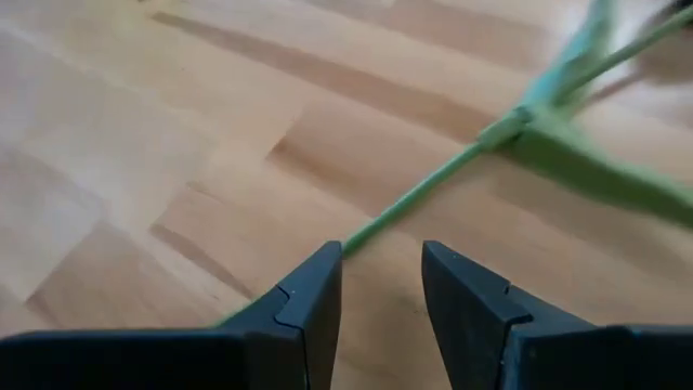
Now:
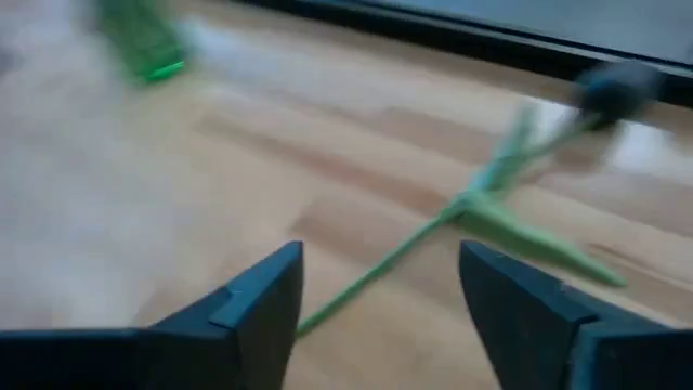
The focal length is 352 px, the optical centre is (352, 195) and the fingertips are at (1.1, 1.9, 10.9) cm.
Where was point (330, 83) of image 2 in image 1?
out of view
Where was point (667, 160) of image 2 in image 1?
out of view
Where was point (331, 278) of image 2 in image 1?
[330, 220]
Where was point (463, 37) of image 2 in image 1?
out of view
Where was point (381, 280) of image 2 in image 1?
[399, 226]
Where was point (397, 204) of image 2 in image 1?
[423, 124]
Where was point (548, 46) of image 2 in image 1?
out of view
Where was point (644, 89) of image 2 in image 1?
out of view
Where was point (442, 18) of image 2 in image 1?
out of view
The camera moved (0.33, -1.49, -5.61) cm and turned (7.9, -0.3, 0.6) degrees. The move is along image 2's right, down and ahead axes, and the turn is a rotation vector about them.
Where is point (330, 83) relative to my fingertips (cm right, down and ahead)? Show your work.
Match in image 1: out of view, so can't triangulate
Depth by eye: about 27.2 cm
Right of the camera = (x - centre x) * depth / focal length = (330 - 352) * 27.2 / 352 = -1.7 cm
Down from the camera = (y - centre y) * depth / focal length = (83 - 195) * 27.2 / 352 = -8.7 cm
Offset = (right, down, depth) - fingertips = (-1.7, -8.7, 27.2) - (1.1, 1.9, 10.9) = (-2.8, -10.6, 16.3) cm
Between the fingers? no
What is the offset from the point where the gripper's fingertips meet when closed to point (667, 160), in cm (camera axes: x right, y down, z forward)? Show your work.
Match in image 1: out of view, so can't triangulate
Depth by eye: about 20.3 cm
Right of the camera: about 18.4 cm
Down from the camera: about -2.0 cm
Offset = (right, down, depth) - fingertips = (18.4, -2.0, 20.3) - (1.1, 1.9, 10.9) = (17.3, -3.9, 9.4) cm
Between the fingers? no
